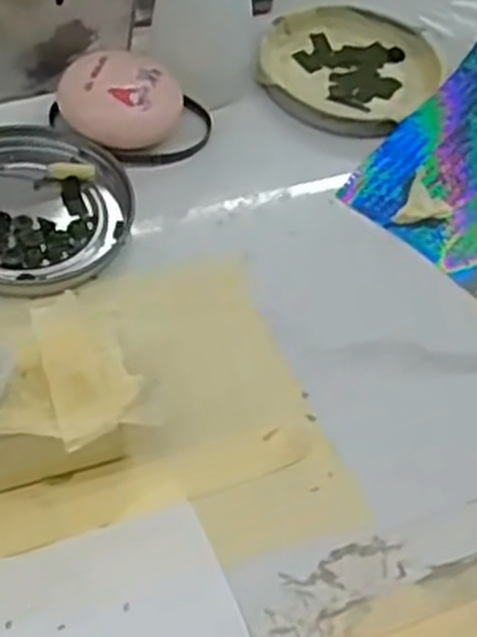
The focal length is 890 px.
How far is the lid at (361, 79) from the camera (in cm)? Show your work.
Opposite edges: (256, 68), (443, 68)
True span ~ 8.3 cm
Span in the image = 443 - 256 = 187 px
Depth = focal length * true span / span in the image = 890 * 8.3 / 187 = 39.5 cm
